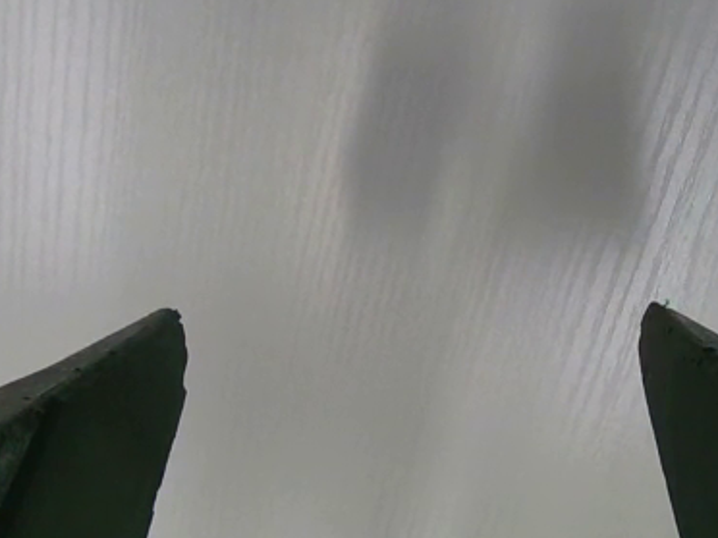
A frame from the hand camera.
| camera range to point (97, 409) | 11.3 centimeters |
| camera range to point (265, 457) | 25.3 centimeters |
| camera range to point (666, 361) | 13.1 centimeters |
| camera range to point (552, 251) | 21.0 centimeters |
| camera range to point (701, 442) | 11.5 centimeters |
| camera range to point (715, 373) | 10.9 centimeters |
